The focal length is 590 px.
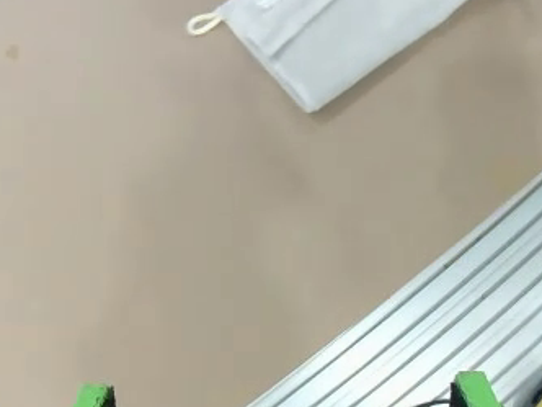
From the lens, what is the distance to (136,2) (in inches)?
25.96

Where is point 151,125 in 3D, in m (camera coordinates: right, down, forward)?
(-0.130, -0.085, 0.631)

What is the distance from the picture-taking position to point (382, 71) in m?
0.615

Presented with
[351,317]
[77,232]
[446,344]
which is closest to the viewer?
[351,317]

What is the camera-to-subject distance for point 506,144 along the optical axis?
588 millimetres

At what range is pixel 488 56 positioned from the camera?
0.605 m

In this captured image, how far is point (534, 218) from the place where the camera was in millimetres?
704

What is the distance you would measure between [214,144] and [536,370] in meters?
0.480

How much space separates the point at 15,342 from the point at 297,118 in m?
0.396

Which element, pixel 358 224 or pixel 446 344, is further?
pixel 446 344

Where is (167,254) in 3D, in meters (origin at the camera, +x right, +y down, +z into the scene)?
(-0.107, 0.052, 0.606)

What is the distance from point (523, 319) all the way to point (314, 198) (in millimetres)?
322

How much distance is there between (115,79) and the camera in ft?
2.118

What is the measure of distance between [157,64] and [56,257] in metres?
0.240

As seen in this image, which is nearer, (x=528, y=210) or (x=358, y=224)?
(x=358, y=224)

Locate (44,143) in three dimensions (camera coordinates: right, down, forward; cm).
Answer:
(-25.8, -7.1, 64.2)

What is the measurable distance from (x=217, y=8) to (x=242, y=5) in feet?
0.092

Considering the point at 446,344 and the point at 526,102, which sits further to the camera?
the point at 446,344

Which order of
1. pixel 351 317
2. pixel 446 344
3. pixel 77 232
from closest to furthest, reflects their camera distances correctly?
pixel 351 317 → pixel 77 232 → pixel 446 344

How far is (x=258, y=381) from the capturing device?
1.883 feet

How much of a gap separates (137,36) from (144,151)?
0.138 m

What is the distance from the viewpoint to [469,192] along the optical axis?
0.584m

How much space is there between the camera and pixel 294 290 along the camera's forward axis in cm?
58.6
